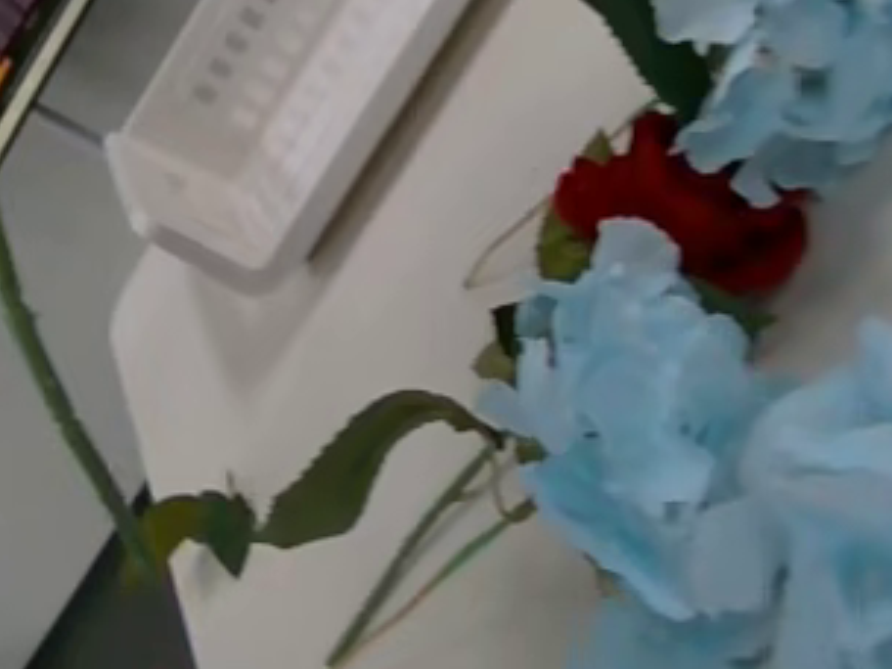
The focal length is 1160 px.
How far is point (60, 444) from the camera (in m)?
2.809
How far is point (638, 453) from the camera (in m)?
0.330
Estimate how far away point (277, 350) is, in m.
0.766
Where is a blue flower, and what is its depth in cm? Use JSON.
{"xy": [825, 10], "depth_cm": 38.6}
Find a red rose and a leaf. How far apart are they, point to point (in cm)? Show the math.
Red rose: at (711, 230), depth ≈ 39.4 cm
Leaf: at (330, 497), depth ≈ 41.2 cm
Gap across the image ≈ 16.1 cm
Depth gap = 41.2 - 39.4 = 1.8 cm
Distance = √(gap across the image² + depth gap²) = √(16.1² + 1.8²) = 16.2 cm
